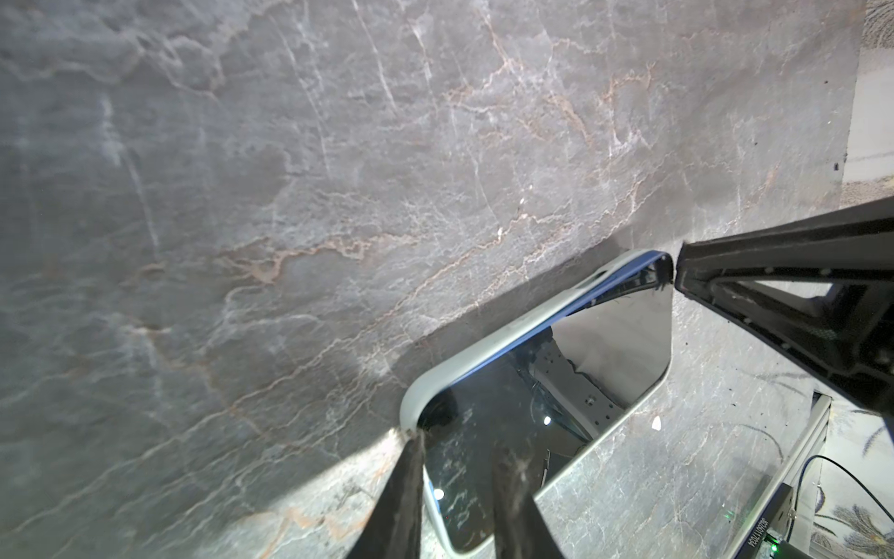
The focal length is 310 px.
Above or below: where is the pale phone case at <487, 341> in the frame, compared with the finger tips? above
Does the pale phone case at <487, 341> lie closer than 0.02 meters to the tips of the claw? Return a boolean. false
